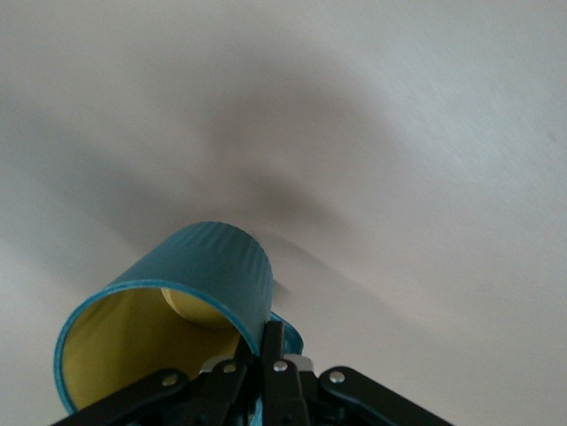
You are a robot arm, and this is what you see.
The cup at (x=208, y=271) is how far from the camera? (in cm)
14.9 cm
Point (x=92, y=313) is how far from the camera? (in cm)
15.7 cm
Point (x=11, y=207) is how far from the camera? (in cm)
27.6 cm
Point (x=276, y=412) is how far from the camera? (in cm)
8.8 cm
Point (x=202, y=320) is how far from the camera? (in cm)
22.6 cm
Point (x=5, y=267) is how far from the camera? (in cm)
29.9 cm
